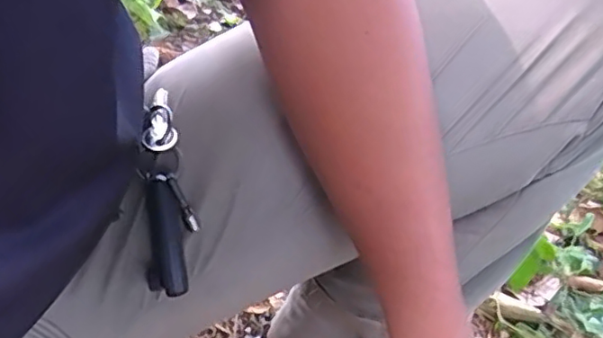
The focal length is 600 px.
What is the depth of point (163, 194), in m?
0.345
